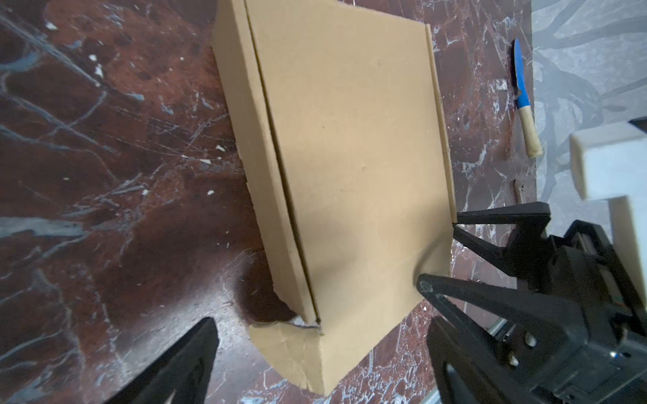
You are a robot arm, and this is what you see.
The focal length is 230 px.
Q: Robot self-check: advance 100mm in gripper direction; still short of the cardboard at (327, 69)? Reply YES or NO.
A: NO
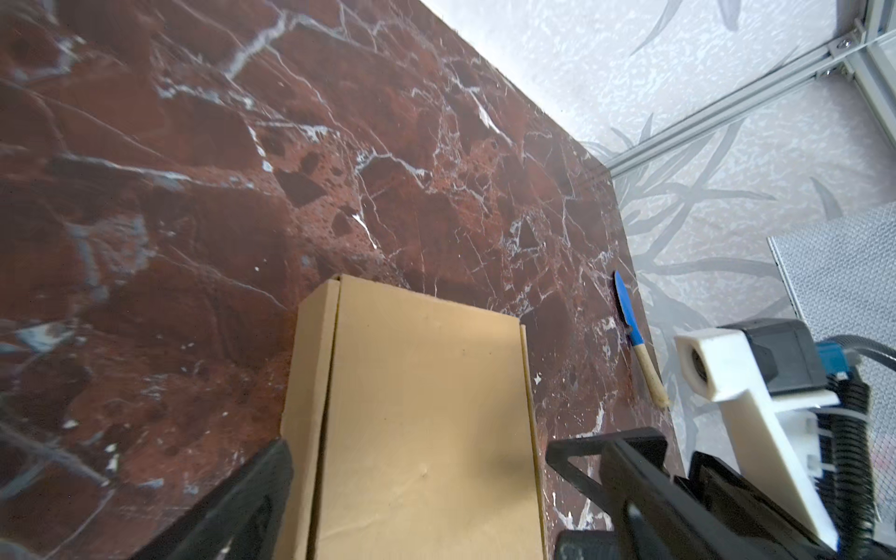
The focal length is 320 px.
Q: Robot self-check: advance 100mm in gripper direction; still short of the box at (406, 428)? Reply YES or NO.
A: NO
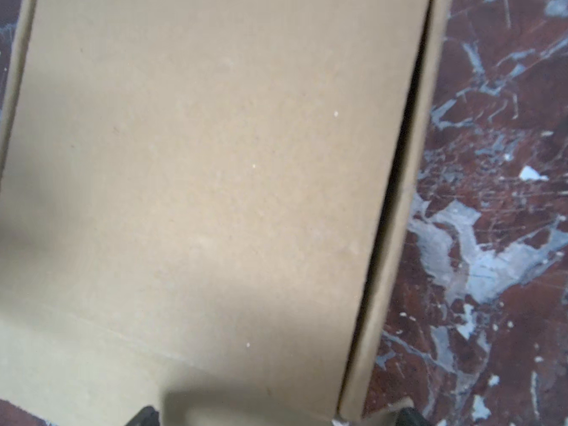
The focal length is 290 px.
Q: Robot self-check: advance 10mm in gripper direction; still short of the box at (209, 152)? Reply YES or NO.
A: YES
